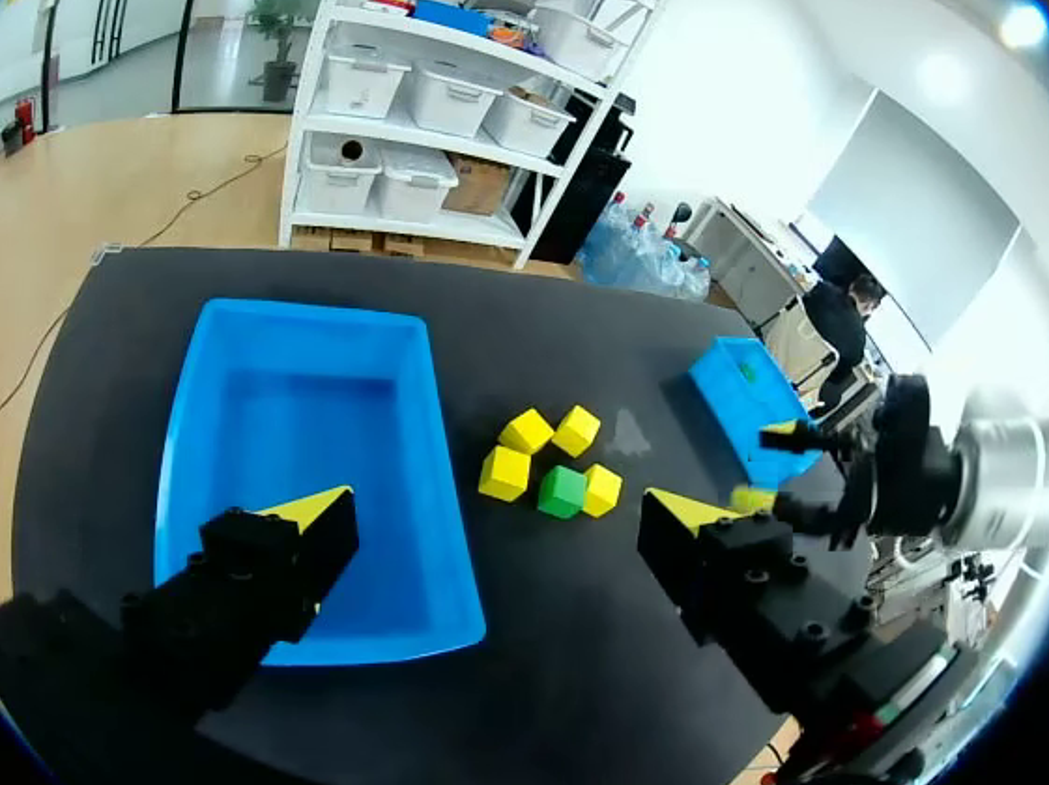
Side to side, the width of the yellow cube near (505, 468) is about 0.037 meters.
